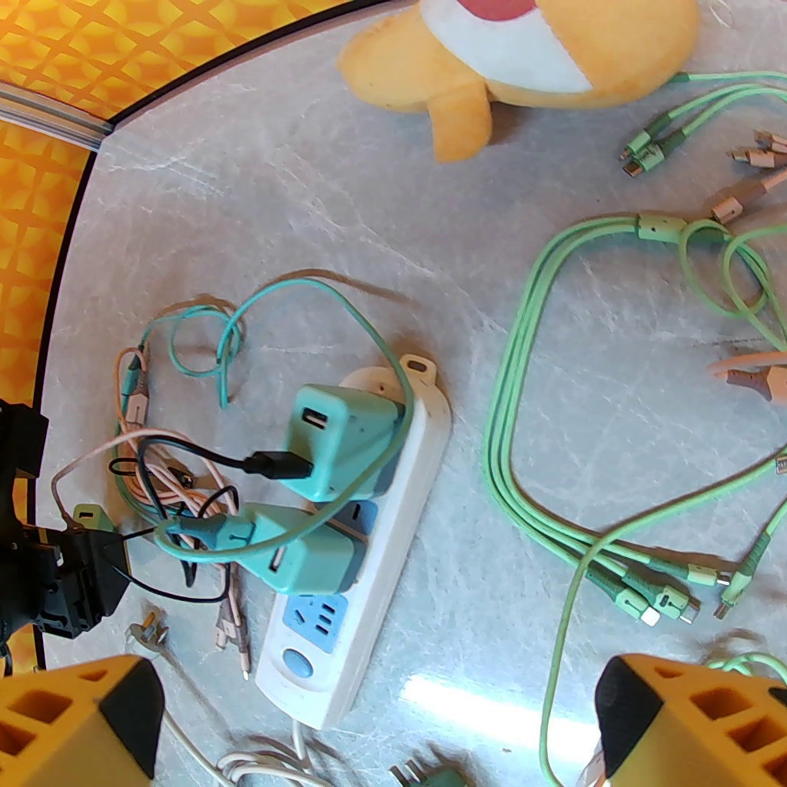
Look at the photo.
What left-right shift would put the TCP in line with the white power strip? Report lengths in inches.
It's 0.9 inches to the left.
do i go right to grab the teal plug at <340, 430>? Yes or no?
No.
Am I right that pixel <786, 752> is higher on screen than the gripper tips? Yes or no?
No.
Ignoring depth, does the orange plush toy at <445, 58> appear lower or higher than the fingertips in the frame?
In the frame, the orange plush toy at <445, 58> appears higher than the fingertips.
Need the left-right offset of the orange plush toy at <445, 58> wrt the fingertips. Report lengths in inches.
That's 1.3 inches to the right.
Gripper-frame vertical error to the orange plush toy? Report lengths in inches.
Looks like 5.7 inches up.
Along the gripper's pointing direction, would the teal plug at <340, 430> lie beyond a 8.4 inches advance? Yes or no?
No.
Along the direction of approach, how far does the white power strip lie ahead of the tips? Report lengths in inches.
I'd say 4.1 inches.
